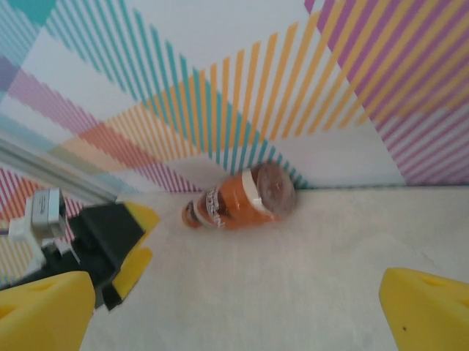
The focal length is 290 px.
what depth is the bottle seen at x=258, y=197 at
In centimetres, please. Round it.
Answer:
26
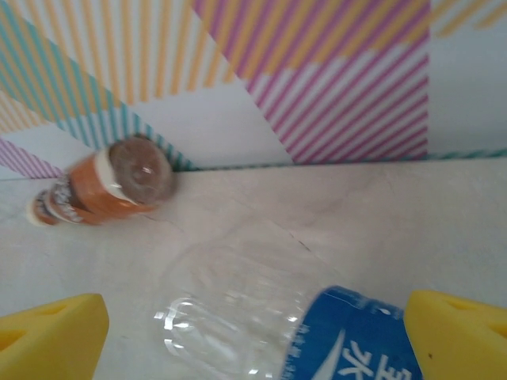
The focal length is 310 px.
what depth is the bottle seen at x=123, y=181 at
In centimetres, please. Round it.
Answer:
21
